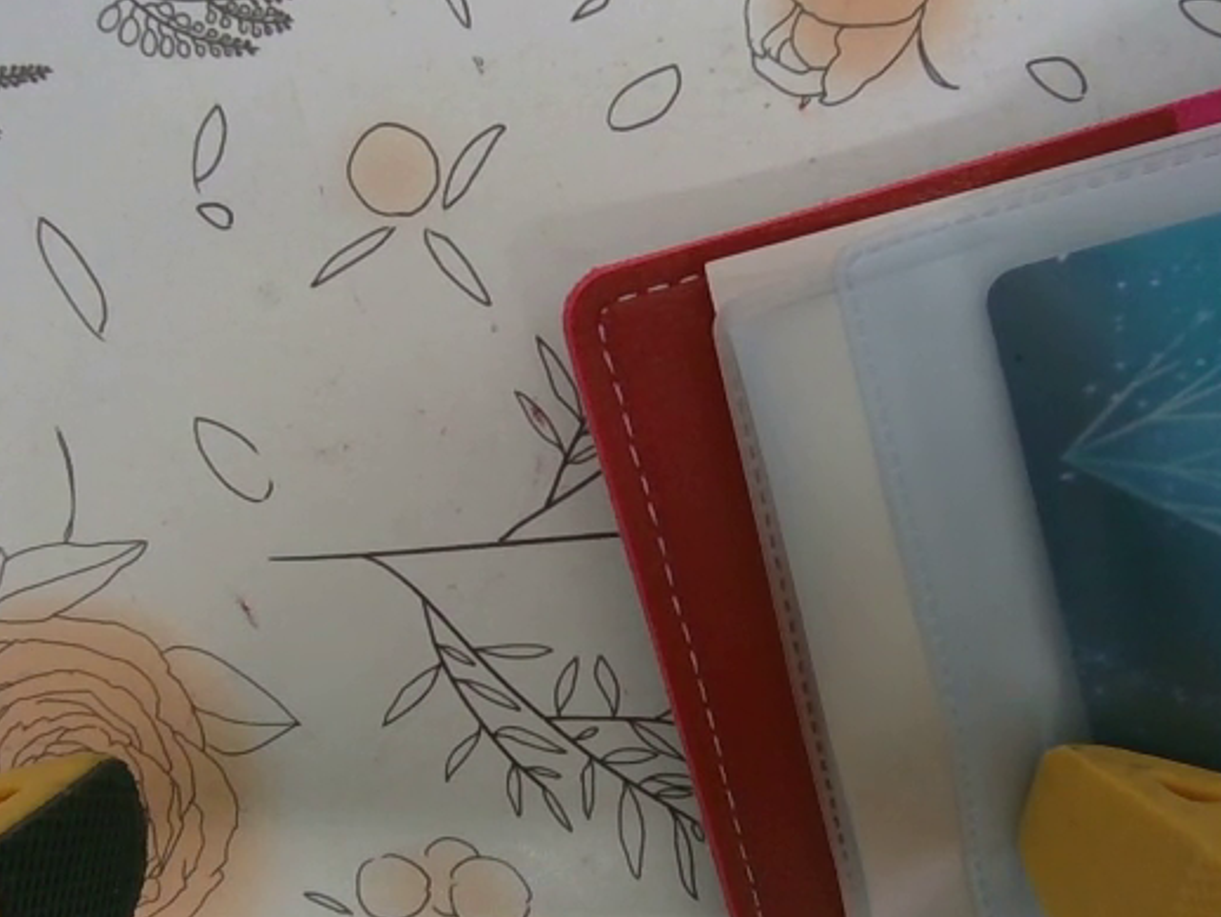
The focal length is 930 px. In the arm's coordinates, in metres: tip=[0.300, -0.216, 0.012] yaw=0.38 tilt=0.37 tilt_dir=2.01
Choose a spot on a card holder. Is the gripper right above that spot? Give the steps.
Card holder: at (658, 571)
Where the gripper would land: (582, 775)
Error right in the image ~ 0.008 m
Error up in the image ~ 0.023 m
Image right, in the arm's axes = (cos(yaw), sin(yaw)) = (cos(0.38), sin(0.38)) = (0.929, 0.371)
Image up, in the arm's axes = (-sin(yaw), cos(yaw)) = (-0.371, 0.929)
Move = error right * image right + error up * image up = 0.008 * (0.929, 0.371) + 0.023 * (-0.371, 0.929) = (-0.001, 0.024) m
Target = tip + move = (0.300, -0.216) + (-0.001, 0.024) = (0.299, -0.192) m
Length of the move = sqrt((-0.001)**2 + 0.024**2) = 0.024 m
Lined up (within 0.02 m)? 0.024 >= 0.02, so no
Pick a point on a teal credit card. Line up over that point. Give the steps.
Teal credit card: at (1198, 453)
Where the gripper would land: (582, 775)
Error right in the image ~ 0.058 m
Error up in the image ~ 0.034 m
Image right, in the arm's axes = (cos(yaw), sin(yaw)) = (cos(0.38), sin(0.38)) = (0.929, 0.371)
Image up, in the arm's axes = (-sin(yaw), cos(yaw)) = (-0.371, 0.929)
Move = error right * image right + error up * image up = 0.058 * (0.929, 0.371) + 0.034 * (-0.371, 0.929) = (0.041, 0.053) m
Target = tip + move = (0.300, -0.216) + (0.041, 0.053) = (0.341, -0.163) m
Length of the move = sqrt(0.041**2 + 0.053**2) = 0.067 m
Lined up to begin with (within 0.02 m)? 0.067 >= 0.02, so no
